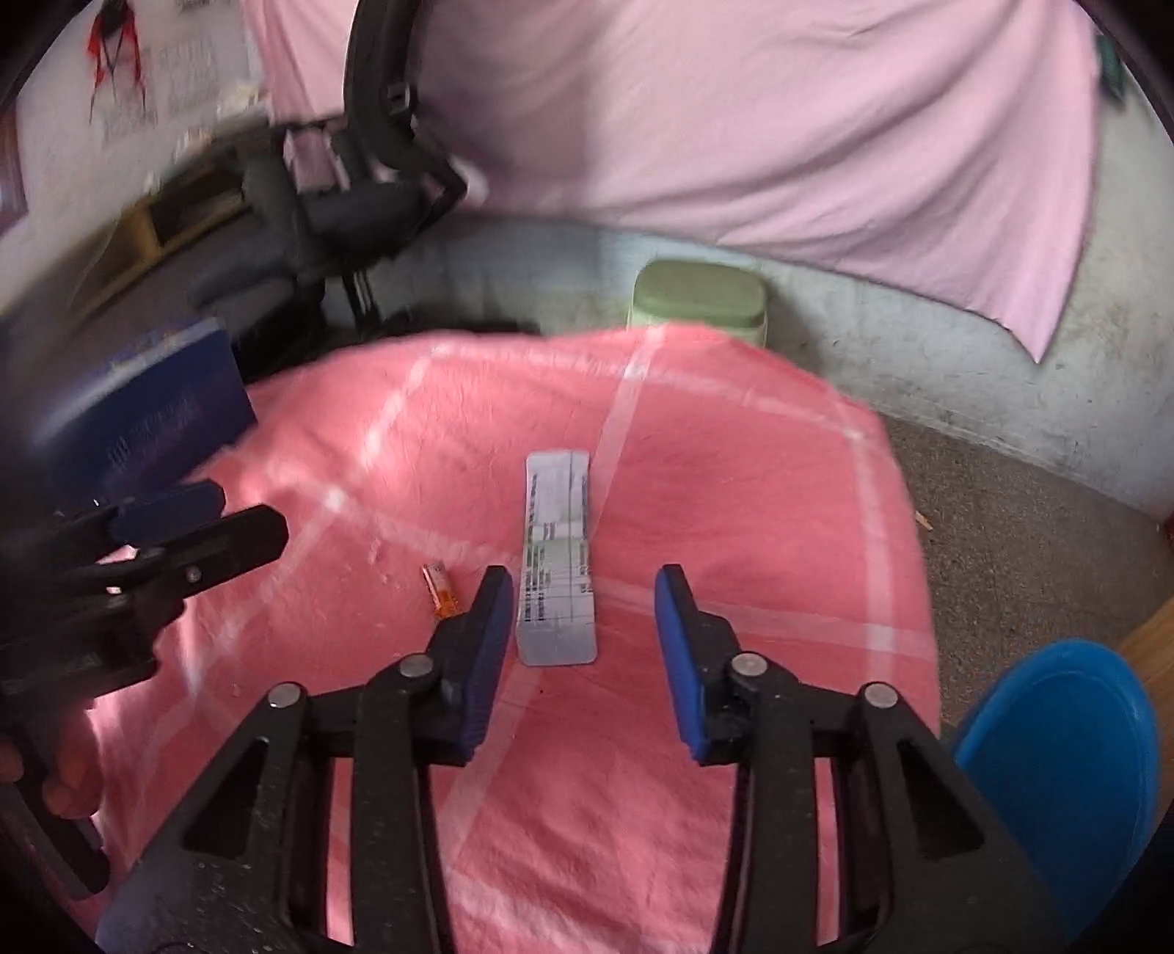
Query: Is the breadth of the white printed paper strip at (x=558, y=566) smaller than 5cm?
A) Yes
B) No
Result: A
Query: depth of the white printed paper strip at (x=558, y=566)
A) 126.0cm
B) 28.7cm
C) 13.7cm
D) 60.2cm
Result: C
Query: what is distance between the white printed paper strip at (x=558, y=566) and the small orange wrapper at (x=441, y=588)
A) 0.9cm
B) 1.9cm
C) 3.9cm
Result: C
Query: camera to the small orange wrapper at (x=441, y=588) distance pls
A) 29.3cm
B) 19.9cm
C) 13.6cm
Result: C
